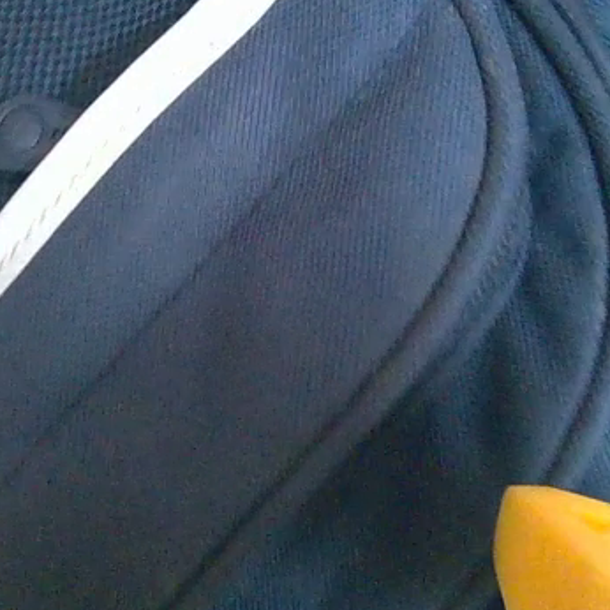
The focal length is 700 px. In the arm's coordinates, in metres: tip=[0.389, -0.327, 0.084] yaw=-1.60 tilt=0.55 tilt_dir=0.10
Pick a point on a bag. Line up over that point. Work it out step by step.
Bag: at (198, 193)
Where the gripper would land: (248, 498)
Error right in the picture ≈ -0.007 m
Error up in the picture ≈ 0.046 m
Picture right, in the arm's axes = (cos(yaw), sin(yaw)) = (cos(-1.60), sin(-1.60)) = (-0.029, -1.000)
Picture up, in the arm's axes = (-sin(yaw), cos(yaw)) = (1.000, -0.029)
Move = error right × picture right + error up × picture up = -0.007 × (-0.029, -1.000) + 0.046 × (1.000, -0.029) = (0.046, 0.006) m
Goal = tip + move = (0.389, -0.327) + (0.046, 0.006) = (0.435, -0.321) m
Distance to move = √(0.046² + 0.006²) = 0.046 m
Already lined up (within 0.02 m)? 0.046 ≥ 0.02, so no
